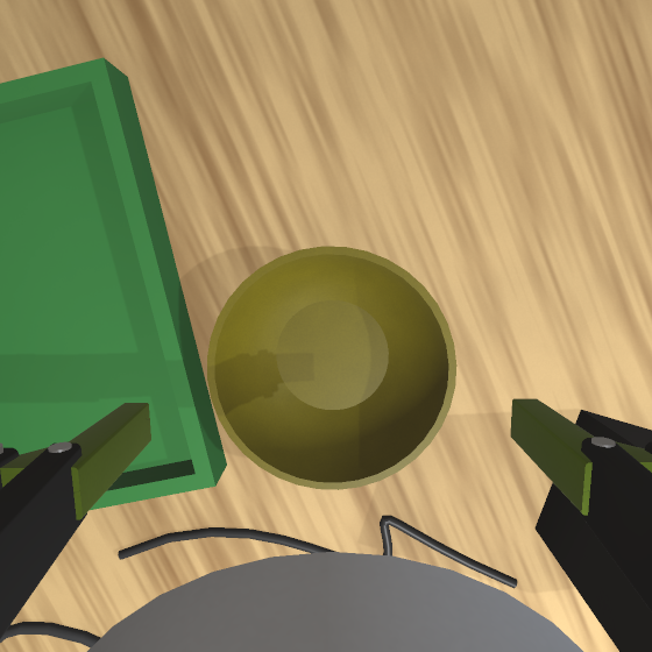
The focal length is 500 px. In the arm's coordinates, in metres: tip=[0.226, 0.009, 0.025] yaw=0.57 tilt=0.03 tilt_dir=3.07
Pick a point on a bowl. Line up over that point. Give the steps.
Bowl: at (331, 368)
Spot straight below the gripper: (334, 362)
Offset right in the picture ≈ -0.002 m
Offset up in the picture ≈ -0.003 m
Picture right, in the arm's axes = (cos(yaw), sin(yaw)) = (cos(0.57), sin(0.57)) = (0.842, 0.540)
Picture up, in the arm's axes = (-sin(yaw), cos(yaw)) = (-0.540, 0.842)
Move = offset right · picture right + offset up · picture up = -0.002 · (0.842, 0.540) + (-0.003) · (-0.540, 0.842) = (0.000, -0.004) m
Goal = tip + move = (0.226, 0.009) + (0.000, -0.004) = (0.226, 0.005) m
Distance to move = √(0.000² + (-0.004)²) = 0.004 m
Lined up already (within 0.02 m)? 0.004 < 0.02, so yes
